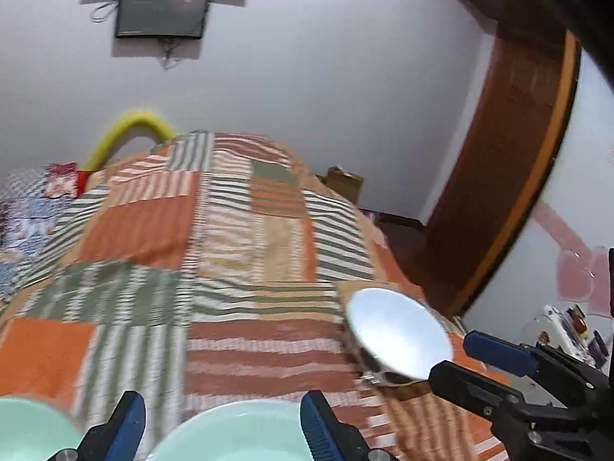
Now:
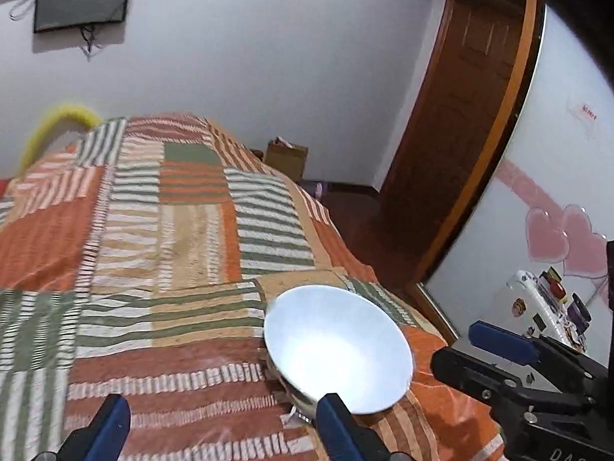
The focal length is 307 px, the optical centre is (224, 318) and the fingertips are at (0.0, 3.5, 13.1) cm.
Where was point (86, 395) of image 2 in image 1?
[204, 348]
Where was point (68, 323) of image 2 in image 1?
[182, 294]
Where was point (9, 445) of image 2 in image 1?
[127, 382]
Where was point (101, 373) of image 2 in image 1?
[215, 333]
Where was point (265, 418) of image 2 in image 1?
[344, 380]
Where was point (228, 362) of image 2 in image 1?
[315, 337]
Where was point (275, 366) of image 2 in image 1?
[355, 342]
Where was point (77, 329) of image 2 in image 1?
[192, 298]
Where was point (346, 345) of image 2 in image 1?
[403, 339]
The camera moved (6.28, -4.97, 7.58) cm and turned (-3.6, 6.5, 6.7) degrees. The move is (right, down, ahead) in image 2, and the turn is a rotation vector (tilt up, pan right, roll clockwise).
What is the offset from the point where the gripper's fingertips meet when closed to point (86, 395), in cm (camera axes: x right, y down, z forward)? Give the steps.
Same point in image 1: (204, 348)
Lens distortion: too large to triangulate
Estimated depth: about 23.5 cm
Right of the camera: about -11.7 cm
Down from the camera: about 6.5 cm
From the fingertips = (right, down, depth) - fingertips = (-11.7, 6.5, 23.5) - (0.0, 3.5, 13.1) = (-11.7, 3.0, 10.4) cm
Between the fingers? no
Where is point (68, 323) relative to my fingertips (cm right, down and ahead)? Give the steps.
Same point in image 1: (182, 294)
Lens distortion: too large to triangulate
Estimated depth: about 28.6 cm
Right of the camera: about -16.1 cm
Down from the camera: about 0.5 cm
From the fingertips = (right, down, depth) - fingertips = (-16.1, 0.5, 28.6) - (0.0, 3.5, 13.1) = (-16.1, -3.0, 15.5) cm
Between the fingers? no
